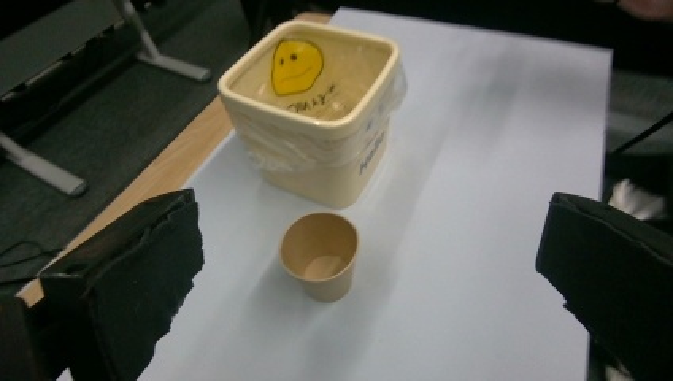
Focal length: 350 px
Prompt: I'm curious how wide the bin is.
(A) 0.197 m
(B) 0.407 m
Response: (A)

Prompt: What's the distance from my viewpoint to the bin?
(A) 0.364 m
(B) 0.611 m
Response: (A)

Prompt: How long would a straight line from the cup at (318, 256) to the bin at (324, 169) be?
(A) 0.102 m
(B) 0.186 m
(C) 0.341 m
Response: (A)

